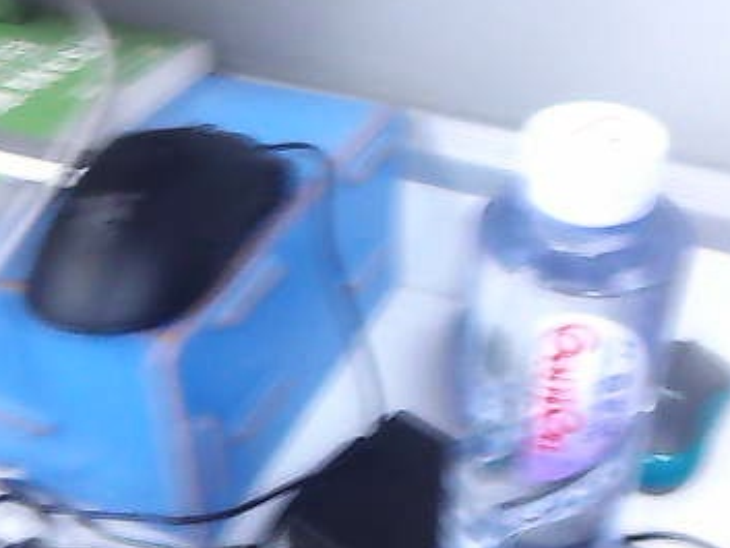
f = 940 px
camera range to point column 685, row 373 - 0.440 m.
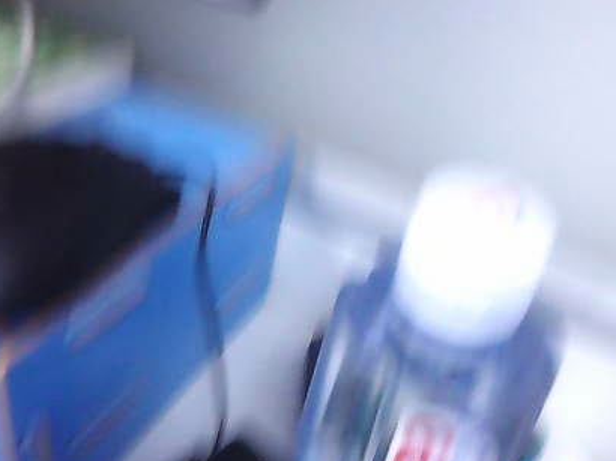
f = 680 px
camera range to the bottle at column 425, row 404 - 0.155 m.
